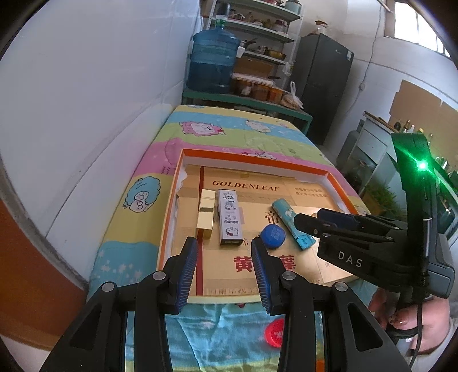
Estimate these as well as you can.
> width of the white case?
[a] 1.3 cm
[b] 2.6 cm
[b] 2.6 cm
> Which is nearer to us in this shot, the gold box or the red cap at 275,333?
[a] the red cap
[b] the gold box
[a] the red cap
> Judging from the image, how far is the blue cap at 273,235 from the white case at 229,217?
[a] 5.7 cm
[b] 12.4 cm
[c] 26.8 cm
[a] 5.7 cm
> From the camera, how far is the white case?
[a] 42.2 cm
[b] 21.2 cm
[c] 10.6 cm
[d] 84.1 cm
[b] 21.2 cm
